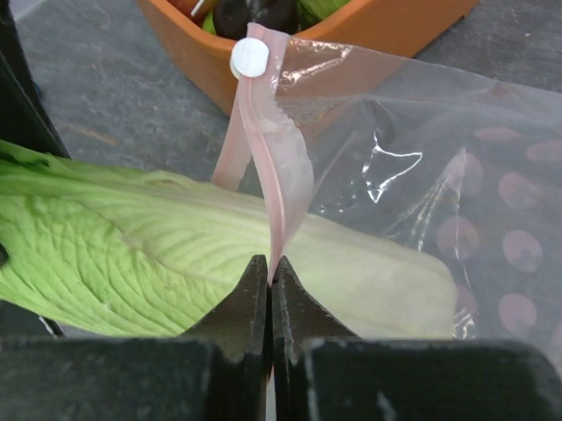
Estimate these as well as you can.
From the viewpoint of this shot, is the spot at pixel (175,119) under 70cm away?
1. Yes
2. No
1.
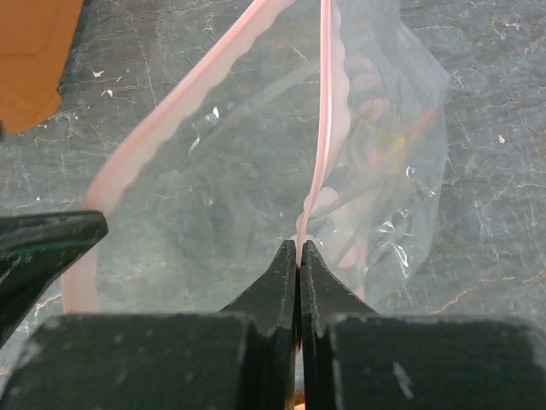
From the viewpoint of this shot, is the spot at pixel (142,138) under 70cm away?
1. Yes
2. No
1.
